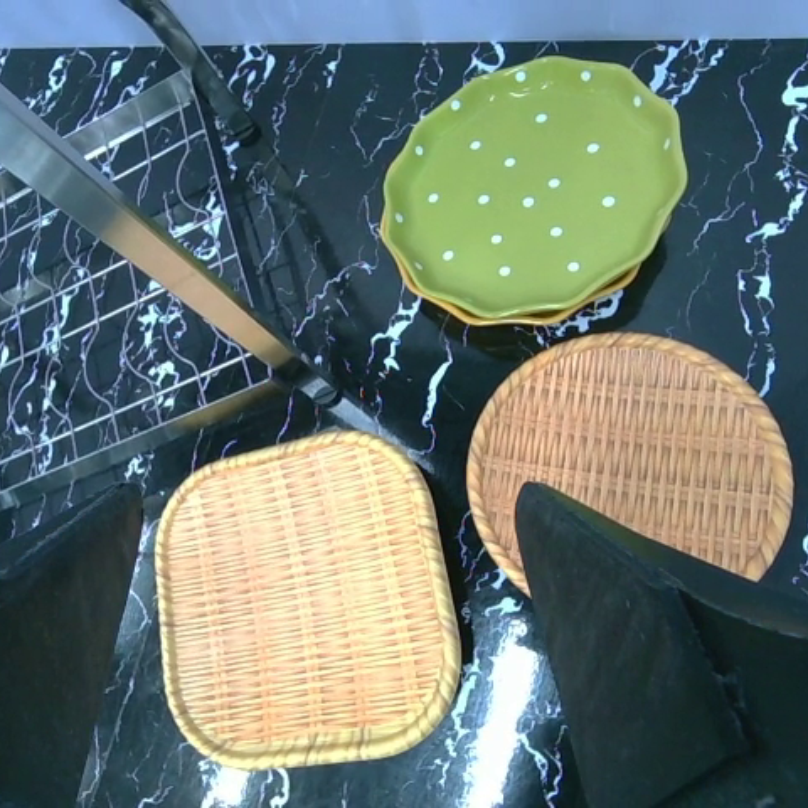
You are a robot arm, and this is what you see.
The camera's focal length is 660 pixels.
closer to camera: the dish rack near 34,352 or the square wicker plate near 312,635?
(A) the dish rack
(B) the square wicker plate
(B) the square wicker plate
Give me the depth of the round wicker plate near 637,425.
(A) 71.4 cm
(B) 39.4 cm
(B) 39.4 cm
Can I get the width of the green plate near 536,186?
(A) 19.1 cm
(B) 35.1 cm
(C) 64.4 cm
(A) 19.1 cm
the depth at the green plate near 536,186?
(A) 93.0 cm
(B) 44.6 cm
(B) 44.6 cm
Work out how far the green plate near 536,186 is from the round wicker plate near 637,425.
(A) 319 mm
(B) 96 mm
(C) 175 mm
(C) 175 mm
